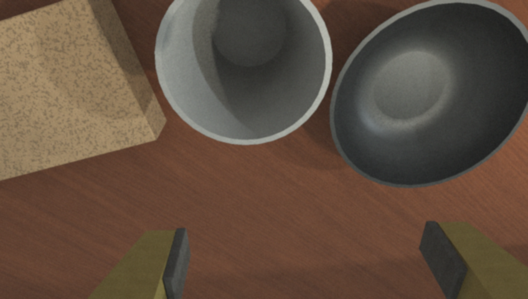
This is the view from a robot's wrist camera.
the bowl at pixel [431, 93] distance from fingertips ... 22.6 centimetres
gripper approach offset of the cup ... 18.8 centimetres
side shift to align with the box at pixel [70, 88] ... left 13.4 centimetres
